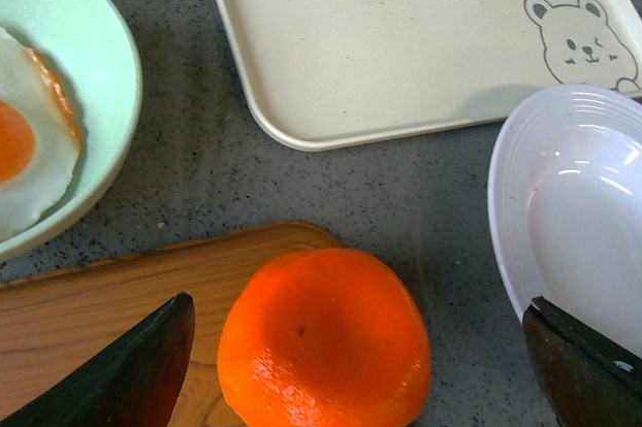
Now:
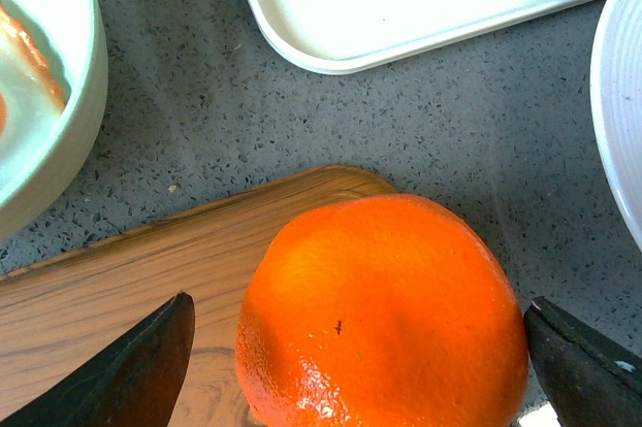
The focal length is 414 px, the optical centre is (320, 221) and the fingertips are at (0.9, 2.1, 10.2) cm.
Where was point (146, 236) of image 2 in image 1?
[137, 262]
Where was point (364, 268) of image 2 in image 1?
[322, 295]
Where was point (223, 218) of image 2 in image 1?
[203, 254]
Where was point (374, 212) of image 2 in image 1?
[331, 259]
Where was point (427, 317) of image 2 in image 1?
[362, 333]
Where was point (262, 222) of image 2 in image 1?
[236, 260]
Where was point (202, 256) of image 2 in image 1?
[184, 283]
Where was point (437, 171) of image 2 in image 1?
[374, 235]
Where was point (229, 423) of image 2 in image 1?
[191, 425]
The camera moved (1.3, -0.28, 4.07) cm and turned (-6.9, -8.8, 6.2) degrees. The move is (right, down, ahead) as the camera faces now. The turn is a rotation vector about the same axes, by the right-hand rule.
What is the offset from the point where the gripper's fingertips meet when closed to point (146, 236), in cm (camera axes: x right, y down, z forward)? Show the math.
In image 1: (137, 262)
Lens distortion: small
With the camera's turn undone = (137, 262) rotated by (6.9, 8.8, -6.2) degrees = (212, 226)
Shift in x = 212 - 146 = 66 px
Pixels from centre = 212 - 320 = -108 px
Depth = (focal length * move right - pixels from centre * move ahead) / shift = (414 * 1.3 - (-108) * 4.07) / 66 = (538.2 - (-439.56)) / 66 = 977.76 / 66 = 14.8 cm
Right of the camera = (x - centre x) * depth / focal length = (146 - 320) * 14.8 / 414 = -6.2 cm
Down from the camera = (y - centre y) * depth / focal length = (236 - 221) * 14.8 / 414 = 0.5 cm
From the fingertips = (right, down, depth) - fingertips = (-6.2, 0.5, 14.8) - (0.9, 2.1, 10.2) = (-7.1, -1.6, 4.6) cm
If I closed now, would that point be between the fingertips? no
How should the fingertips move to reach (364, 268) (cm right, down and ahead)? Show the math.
In image 1: (322, 295)
Lens distortion: small
With the camera's turn undone = (322, 295) rotated by (6.9, 8.8, -6.2) degrees = (391, 241)
Shift in x = 391 - 364 = 27 px
Pixels from centre = 391 - 320 = 71 px
Depth = (focal length * move right - pixels from centre * move ahead) / shift = (414 * 1.3 - 71 * 4.07) / 27 = (538.2 - 288.97) / 27 = 249.23 / 27 = 9.2 cm
Right of the camera = (x - centre x) * depth / focal length = (364 - 320) * 9.2 / 414 = 1.0 cm
Down from the camera = (y - centre y) * depth / focal length = (268 - 221) * 9.2 / 414 = 1.0 cm
From the fingertips = (right, down, depth) - fingertips = (1.0, 1.0, 9.2) - (0.9, 2.1, 10.2) = (0.1, -1.1, -1.0) cm
If I closed now, would that point be between the fingertips? maybe
